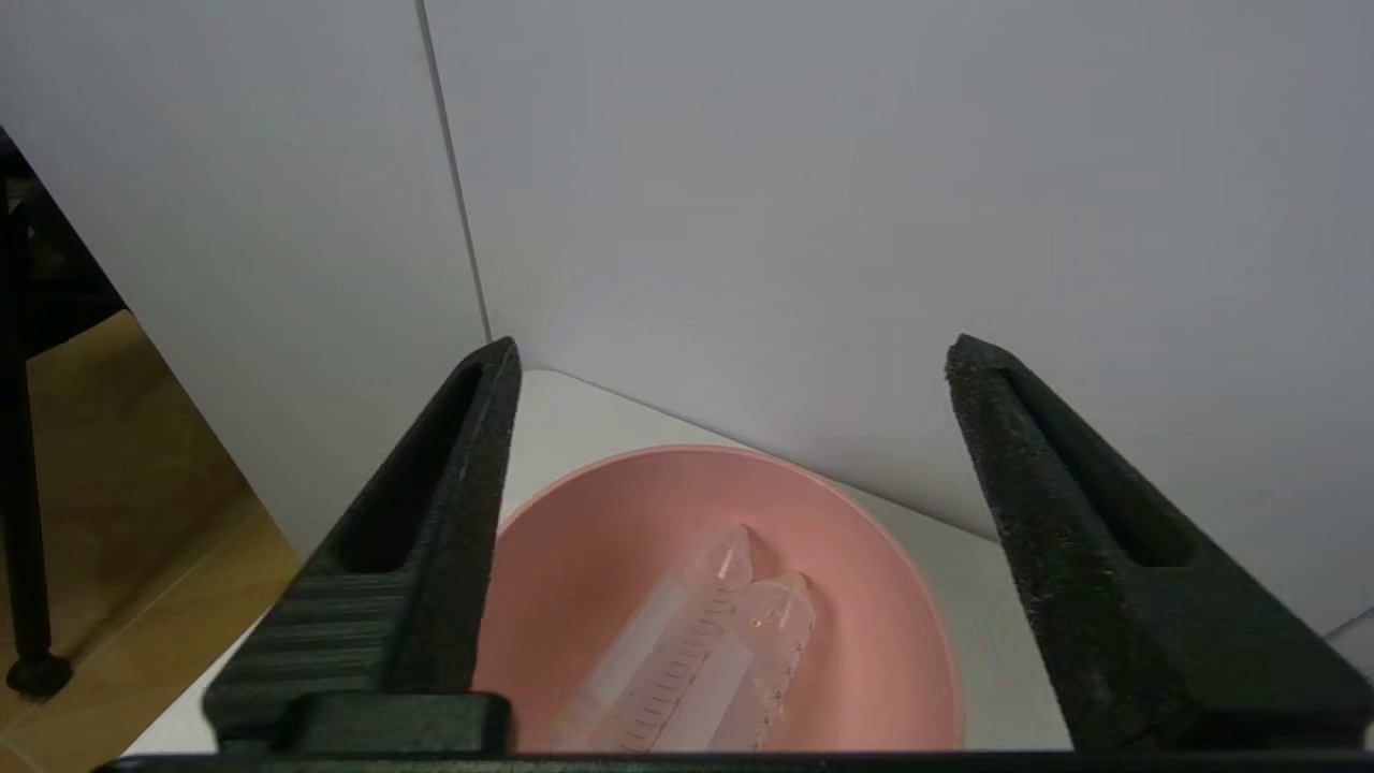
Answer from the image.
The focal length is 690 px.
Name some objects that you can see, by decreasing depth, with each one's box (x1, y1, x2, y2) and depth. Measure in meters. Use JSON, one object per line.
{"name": "clear plastic centrifuge tube", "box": [653, 572, 816, 752], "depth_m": 0.256}
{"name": "clear plastic centrifuge tube", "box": [551, 526, 752, 753], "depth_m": 0.249}
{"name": "pink bowl", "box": [474, 446, 963, 753], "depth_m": 0.232}

